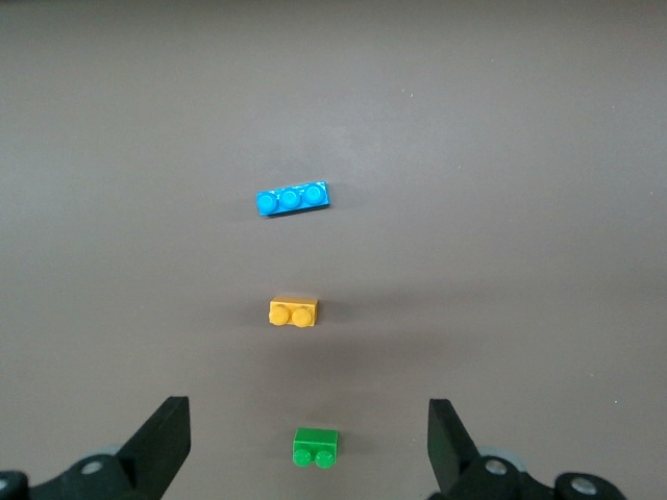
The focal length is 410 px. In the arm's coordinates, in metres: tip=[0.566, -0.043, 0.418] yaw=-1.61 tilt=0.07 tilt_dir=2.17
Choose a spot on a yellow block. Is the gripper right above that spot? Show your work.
Yellow block: pixel (297, 311)
Spot straight below the gripper: (347, 258)
Gap right in the image ≈ -0.067 m
Gap up in the image ≈ -0.065 m
Image right, in the arm's axes = (cos(yaw), sin(yaw)) = (cos(-1.61), sin(-1.61)) = (-0.039, -0.999)
Image up, in the arm's axes = (-sin(yaw), cos(yaw)) = (0.999, -0.039)
Move = gap right × image right + gap up × image up = -0.067 × (-0.039, -0.999) + (-0.065) × (0.999, -0.039) = (-0.062, 0.069) m
New position = tip + move = (0.566, -0.043) + (-0.062, 0.069) = (0.504, 0.026) m
Length of the move = √((-0.062)² + 0.069²) = 0.093 m
Lined up (within 0.02 m)? 0.093 ≥ 0.02, so no
